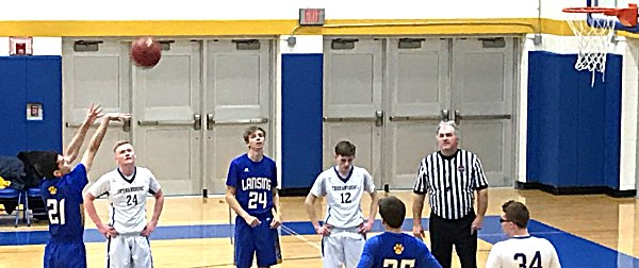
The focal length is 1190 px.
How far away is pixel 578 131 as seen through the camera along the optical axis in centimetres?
2047

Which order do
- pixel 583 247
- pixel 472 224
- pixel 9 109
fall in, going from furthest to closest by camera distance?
pixel 9 109 > pixel 583 247 > pixel 472 224

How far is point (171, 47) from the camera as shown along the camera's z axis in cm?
1992

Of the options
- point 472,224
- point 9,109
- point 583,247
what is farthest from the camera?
point 9,109

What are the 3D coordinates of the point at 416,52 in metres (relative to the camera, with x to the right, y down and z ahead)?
(1.70, -1.42, 20.81)

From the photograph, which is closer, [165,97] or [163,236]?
[163,236]

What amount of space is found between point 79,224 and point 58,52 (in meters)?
9.02

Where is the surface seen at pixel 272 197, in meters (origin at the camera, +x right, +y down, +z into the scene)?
(-0.47, 0.63, 11.79)

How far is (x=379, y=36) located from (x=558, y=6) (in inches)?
121

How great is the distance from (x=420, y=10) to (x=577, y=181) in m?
4.02

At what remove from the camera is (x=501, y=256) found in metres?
8.10

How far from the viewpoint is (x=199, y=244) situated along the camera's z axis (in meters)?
15.9

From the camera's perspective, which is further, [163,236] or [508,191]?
[508,191]

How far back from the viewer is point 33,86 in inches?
750

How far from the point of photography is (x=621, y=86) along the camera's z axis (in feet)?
65.6

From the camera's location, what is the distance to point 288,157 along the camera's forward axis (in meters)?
20.2

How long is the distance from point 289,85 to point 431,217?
29.6 feet

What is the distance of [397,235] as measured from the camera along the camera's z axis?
26.9ft

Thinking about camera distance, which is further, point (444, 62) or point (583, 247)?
point (444, 62)

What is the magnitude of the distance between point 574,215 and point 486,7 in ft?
13.8

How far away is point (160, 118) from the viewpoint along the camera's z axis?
20094mm

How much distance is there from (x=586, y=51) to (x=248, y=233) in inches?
404

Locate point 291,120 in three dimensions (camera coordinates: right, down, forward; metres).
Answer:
(-0.48, -0.23, 20.16)
